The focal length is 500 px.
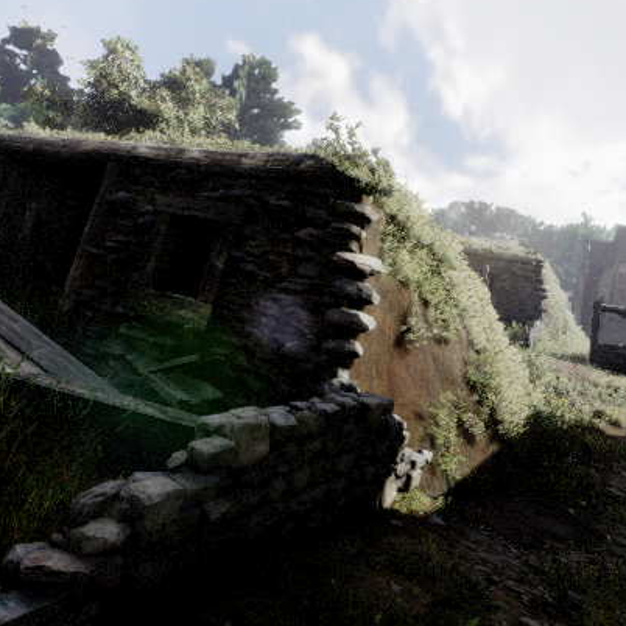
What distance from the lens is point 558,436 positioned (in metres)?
7.64

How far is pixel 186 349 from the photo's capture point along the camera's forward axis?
479cm

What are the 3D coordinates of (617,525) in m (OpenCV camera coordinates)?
(3.25, 2.25, 5.22)

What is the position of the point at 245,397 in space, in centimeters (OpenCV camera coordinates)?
(-62, 78, 474)

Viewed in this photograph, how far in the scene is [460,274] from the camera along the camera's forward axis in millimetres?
6394

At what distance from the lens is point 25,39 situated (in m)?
36.6

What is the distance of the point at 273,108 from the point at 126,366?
109ft

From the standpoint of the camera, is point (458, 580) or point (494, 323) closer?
point (458, 580)

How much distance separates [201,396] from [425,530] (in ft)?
7.12

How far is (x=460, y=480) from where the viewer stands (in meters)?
5.22

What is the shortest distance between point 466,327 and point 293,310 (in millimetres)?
2973

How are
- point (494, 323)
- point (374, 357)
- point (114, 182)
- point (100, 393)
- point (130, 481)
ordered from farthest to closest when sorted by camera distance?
point (494, 323) > point (114, 182) > point (374, 357) > point (100, 393) > point (130, 481)

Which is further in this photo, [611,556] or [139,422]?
[611,556]

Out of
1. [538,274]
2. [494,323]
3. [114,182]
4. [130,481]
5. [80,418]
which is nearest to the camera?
[130,481]

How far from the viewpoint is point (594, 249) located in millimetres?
41769

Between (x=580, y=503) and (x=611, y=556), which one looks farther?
(x=580, y=503)

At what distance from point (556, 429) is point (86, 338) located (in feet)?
21.8

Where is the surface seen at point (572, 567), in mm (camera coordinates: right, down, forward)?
(1877, 1828, 3571)

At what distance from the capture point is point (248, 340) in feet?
16.0

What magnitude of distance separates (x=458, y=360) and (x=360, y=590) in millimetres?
3611

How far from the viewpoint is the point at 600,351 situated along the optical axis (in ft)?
46.7

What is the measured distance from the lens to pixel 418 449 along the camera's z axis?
192 inches

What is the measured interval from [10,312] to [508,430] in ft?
18.3
